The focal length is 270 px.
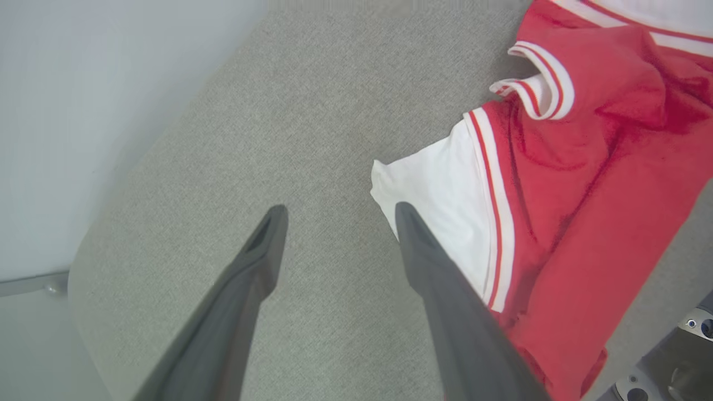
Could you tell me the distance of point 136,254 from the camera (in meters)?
0.318

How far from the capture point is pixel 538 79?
180 mm

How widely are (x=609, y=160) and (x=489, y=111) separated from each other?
0.095 metres

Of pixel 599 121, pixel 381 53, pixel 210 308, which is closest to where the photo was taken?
pixel 210 308

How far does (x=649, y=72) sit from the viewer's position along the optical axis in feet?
0.572

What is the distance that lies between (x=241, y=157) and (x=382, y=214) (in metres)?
0.165

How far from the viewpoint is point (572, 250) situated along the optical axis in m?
0.188

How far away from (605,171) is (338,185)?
21.1 centimetres

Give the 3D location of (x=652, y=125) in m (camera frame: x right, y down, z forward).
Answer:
(0.219, -0.048, 0.189)

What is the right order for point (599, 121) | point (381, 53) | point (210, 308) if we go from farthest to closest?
point (381, 53) > point (599, 121) > point (210, 308)

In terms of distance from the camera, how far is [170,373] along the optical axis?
0.169 feet

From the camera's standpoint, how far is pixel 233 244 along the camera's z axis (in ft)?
0.922

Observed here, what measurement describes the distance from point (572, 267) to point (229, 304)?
22.1 cm

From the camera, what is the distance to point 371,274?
24.7cm

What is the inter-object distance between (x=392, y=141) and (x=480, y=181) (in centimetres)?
8.5

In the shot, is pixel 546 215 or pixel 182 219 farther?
pixel 182 219

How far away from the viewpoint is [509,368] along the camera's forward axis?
0.050 metres

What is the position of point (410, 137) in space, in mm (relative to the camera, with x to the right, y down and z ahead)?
(51, -49, 253)

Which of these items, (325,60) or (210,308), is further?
(325,60)

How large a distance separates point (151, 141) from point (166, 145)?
0.200 m

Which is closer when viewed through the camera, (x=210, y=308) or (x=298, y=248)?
(x=210, y=308)

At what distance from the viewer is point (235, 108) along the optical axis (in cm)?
30.9

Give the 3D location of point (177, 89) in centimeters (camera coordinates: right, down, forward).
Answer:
(-29.6, -16.9, 44.4)
